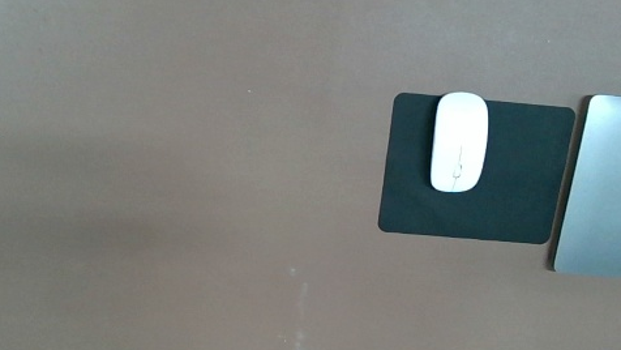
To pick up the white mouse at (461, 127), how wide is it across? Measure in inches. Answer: Approximately 2.3 in.
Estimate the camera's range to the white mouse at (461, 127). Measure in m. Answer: Approximately 0.551 m.
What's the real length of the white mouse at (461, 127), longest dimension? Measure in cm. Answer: Approximately 10.8 cm.
